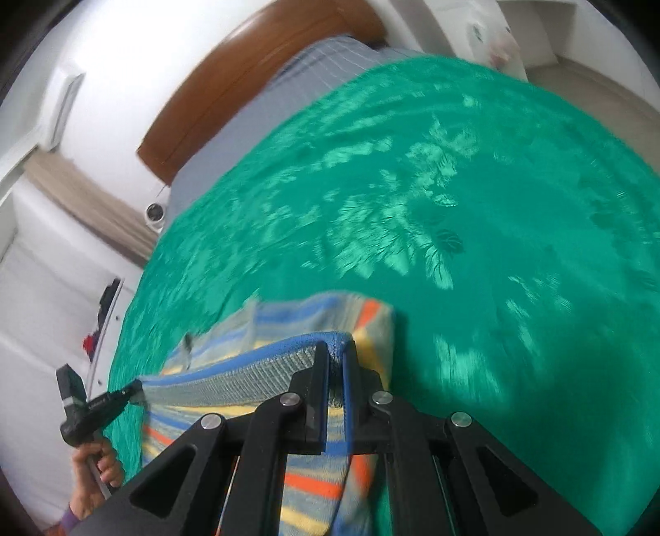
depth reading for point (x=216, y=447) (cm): 5
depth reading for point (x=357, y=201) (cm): 24
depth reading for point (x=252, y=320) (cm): 23
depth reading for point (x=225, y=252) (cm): 39
